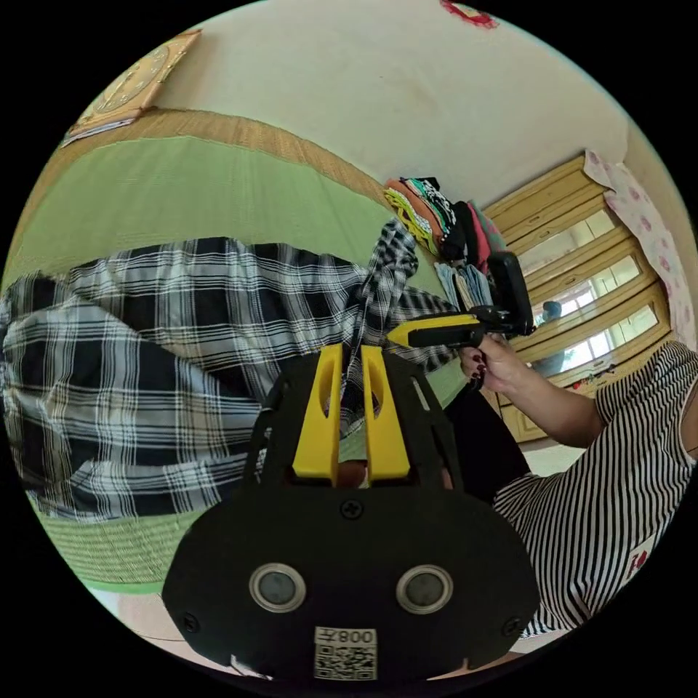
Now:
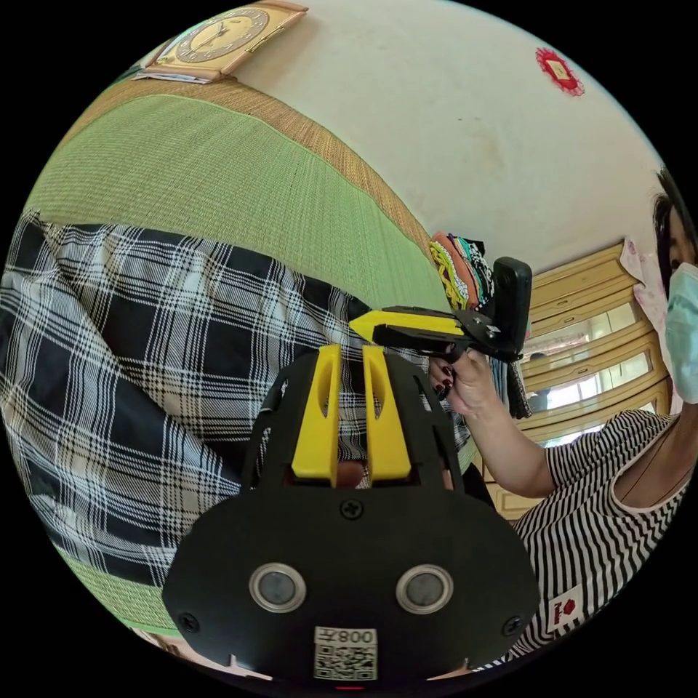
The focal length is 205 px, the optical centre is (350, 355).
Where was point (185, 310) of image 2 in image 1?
[175, 290]
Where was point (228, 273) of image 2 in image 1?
[199, 257]
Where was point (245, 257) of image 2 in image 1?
[208, 243]
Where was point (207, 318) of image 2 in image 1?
[191, 289]
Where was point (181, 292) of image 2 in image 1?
[169, 280]
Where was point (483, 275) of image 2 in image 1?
[442, 206]
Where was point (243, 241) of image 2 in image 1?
[205, 234]
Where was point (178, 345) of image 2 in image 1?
[176, 312]
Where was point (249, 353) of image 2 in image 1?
[225, 305]
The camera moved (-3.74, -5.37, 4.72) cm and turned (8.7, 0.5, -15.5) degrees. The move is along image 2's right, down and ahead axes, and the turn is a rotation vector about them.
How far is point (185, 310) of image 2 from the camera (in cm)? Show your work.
Match in image 1: (175, 290)
Lens distortion: too large to triangulate
Estimated depth: about 11.1 cm
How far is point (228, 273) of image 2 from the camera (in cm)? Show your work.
Match in image 1: (199, 257)
Lens distortion: too large to triangulate
Estimated depth: about 13.9 cm
